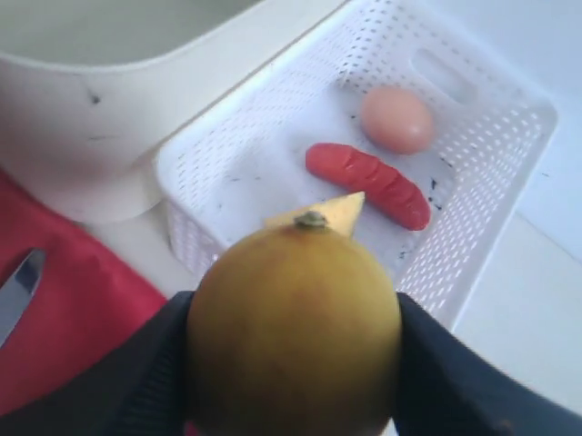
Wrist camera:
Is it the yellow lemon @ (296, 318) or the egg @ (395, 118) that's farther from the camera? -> The egg is farther.
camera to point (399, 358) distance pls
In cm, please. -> Estimated at 9.8 centimeters.
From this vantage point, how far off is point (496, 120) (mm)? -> Point (496, 120) sits about 304 millimeters away.
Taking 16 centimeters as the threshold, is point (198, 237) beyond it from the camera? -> Yes.
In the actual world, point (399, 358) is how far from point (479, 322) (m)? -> About 0.230 meters, straight-line.
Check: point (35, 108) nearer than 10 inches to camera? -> Yes.
